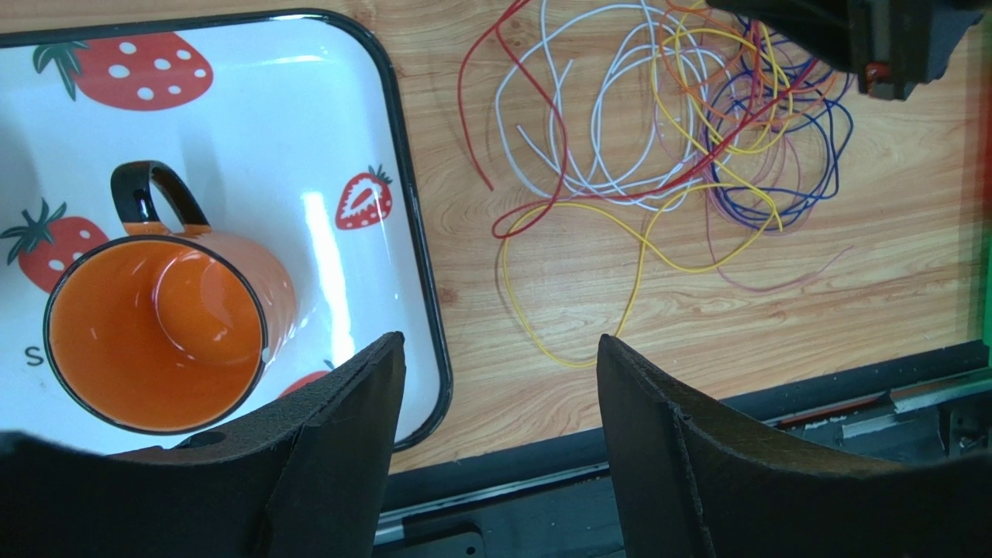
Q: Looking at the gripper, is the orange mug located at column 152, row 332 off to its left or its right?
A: left
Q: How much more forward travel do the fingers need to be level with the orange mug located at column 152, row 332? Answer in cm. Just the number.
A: 7.4
